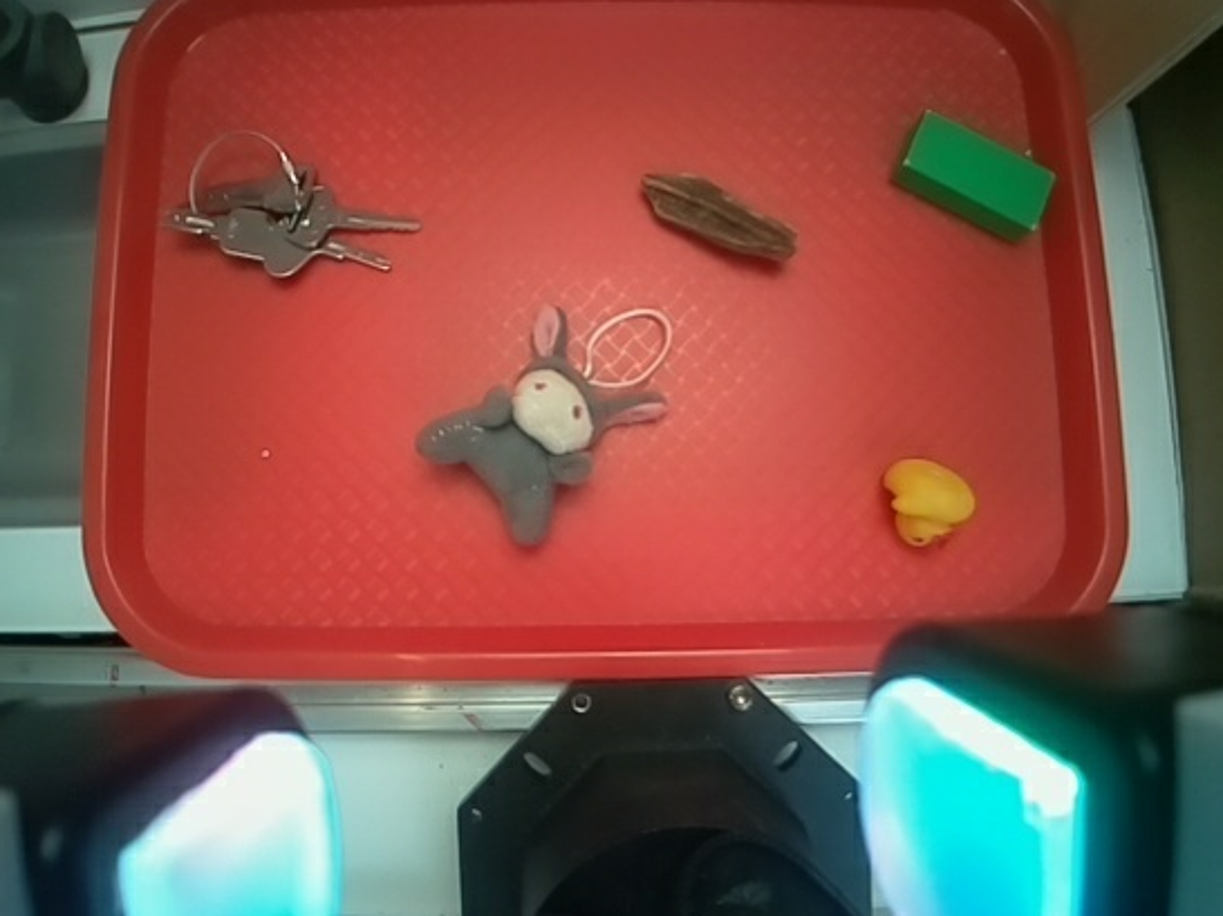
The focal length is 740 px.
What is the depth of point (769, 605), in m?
0.23
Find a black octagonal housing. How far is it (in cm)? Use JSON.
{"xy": [673, 845], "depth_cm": 16.3}
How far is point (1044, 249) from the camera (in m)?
0.24
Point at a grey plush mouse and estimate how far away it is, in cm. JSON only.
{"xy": [529, 431], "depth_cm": 21.2}
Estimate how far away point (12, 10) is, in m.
0.23
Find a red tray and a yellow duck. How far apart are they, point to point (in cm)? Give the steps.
Red tray: at (596, 576), depth: about 22.9 cm
Yellow duck: at (928, 500), depth: about 22.1 cm
Gap across the image: about 10.3 cm
Depth gap = 22.9 - 22.1 = 0.8 cm
Total distance = sqrt(gap across the image^2 + depth gap^2) = sqrt(10.3^2 + 0.8^2) = 10.3 cm
